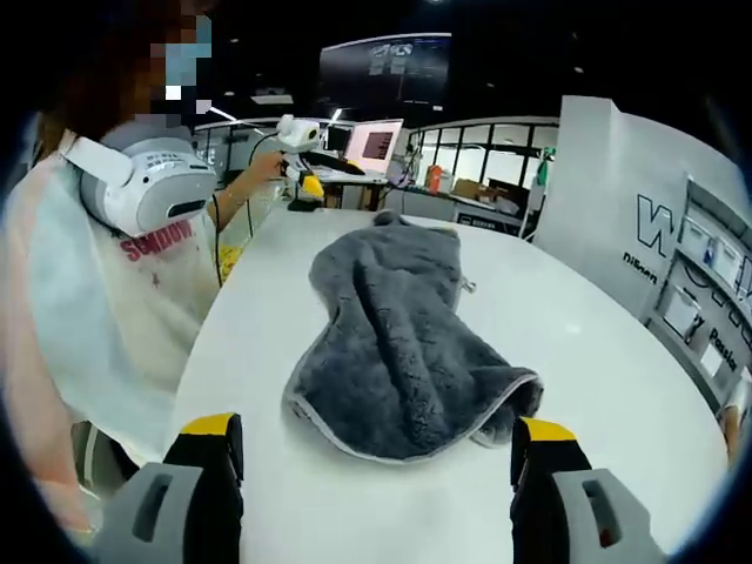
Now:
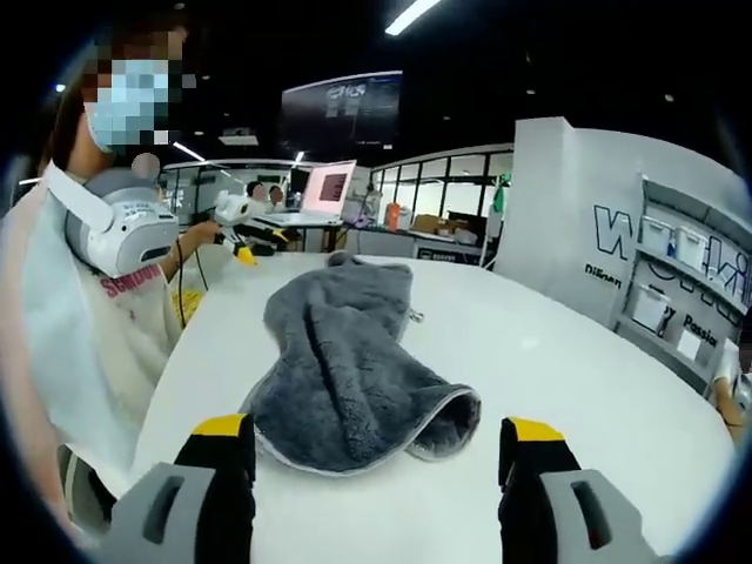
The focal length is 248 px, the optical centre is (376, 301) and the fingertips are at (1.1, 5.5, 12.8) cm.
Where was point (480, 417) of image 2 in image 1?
[539, 404]
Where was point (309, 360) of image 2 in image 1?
[365, 328]
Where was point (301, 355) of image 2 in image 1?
[357, 323]
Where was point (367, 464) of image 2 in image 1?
[430, 451]
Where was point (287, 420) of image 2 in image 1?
[342, 397]
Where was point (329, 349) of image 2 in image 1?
[388, 317]
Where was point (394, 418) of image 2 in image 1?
[457, 399]
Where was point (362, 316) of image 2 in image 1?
[417, 282]
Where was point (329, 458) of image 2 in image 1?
[390, 444]
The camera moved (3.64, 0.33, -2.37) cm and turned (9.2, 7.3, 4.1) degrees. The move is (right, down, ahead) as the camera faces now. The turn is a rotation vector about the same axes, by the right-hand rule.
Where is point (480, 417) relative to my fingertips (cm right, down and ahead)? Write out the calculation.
Match in image 1: (539, 404)
Lens distortion: too large to triangulate
Depth ≈ 20.2 cm
Right of the camera ≈ 9.8 cm
Down from the camera ≈ 11.0 cm
From the fingertips = (right, down, depth) − fingertips = (9.8, 11.0, 20.2) − (1.1, 5.5, 12.8) = (8.7, 5.5, 7.4) cm
Between the fingers? no
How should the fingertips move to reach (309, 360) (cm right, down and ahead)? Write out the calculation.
Match in image 1: (365, 328)
Lens distortion: too large to triangulate
Depth ≈ 27.0 cm
Right of the camera ≈ -7.7 cm
Down from the camera ≈ 6.7 cm
From the fingertips = (right, down, depth) − fingertips = (-7.7, 6.7, 27.0) − (1.1, 5.5, 12.8) = (-8.8, 1.2, 14.2) cm
Between the fingers? no
